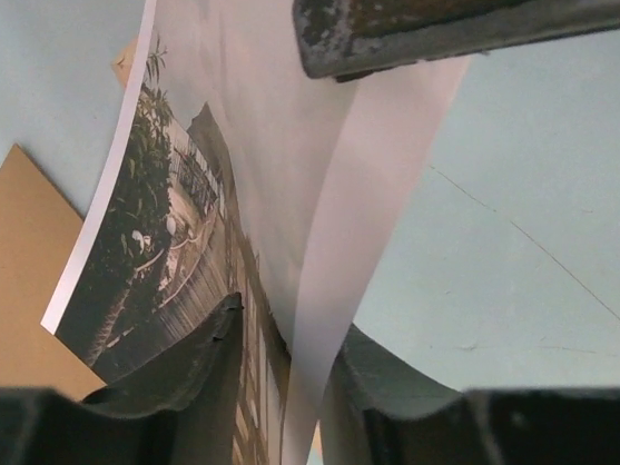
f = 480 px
(1) How much is the distance from the spot at (x=202, y=424) to the spot at (x=102, y=350)? Answer in inches. Roughly is fine.
Solution: They're about 13 inches apart.
(2) Relative to the camera, is the spot at (x=425, y=187) nearer than the spot at (x=102, y=350)? True or false?
Solution: true
(3) Need the farther of the spot at (x=450, y=328) and the spot at (x=202, y=424) from the camera.
Solution: The spot at (x=450, y=328) lies farther out.
(4) Which is at a greater distance from the camera, the spot at (x=203, y=387) or the spot at (x=604, y=284)?
Solution: The spot at (x=604, y=284).
(5) In this image, is the spot at (x=397, y=21) over 4 inches away from the camera? True or false?
Solution: false
(6) what is distance between the spot at (x=425, y=187) and the spot at (x=604, y=284)
Answer in inches. Roughly is fine.
Solution: roughly 4 inches
